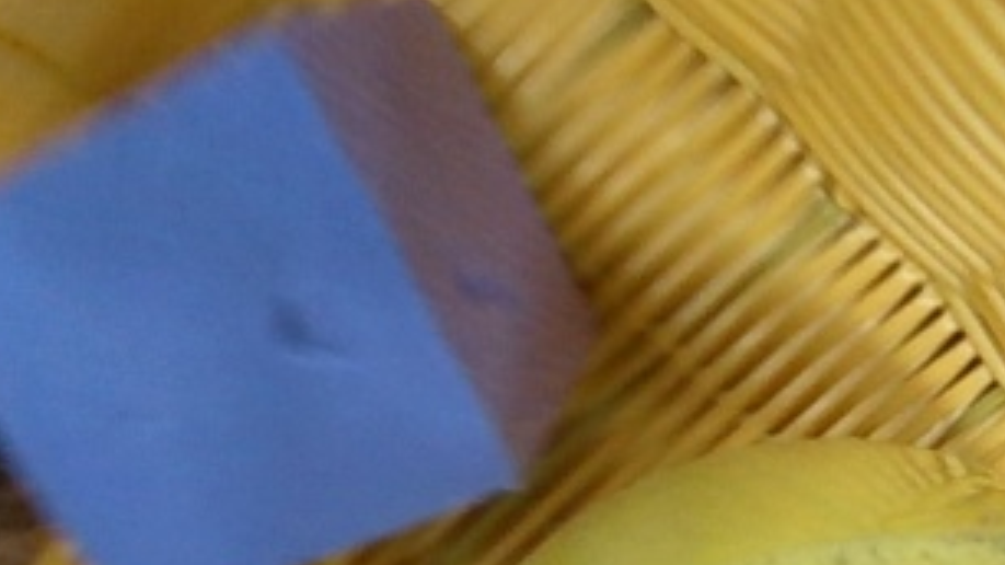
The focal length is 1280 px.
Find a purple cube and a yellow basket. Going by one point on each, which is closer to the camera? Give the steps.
Purple cube: at (261, 323), depth ≈ 14.9 cm
Yellow basket: at (898, 172), depth ≈ 17.3 cm
Comparison: 14.9 < 17.3
Answer: purple cube
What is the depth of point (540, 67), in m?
0.192
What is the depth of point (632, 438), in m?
0.209
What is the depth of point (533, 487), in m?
0.214
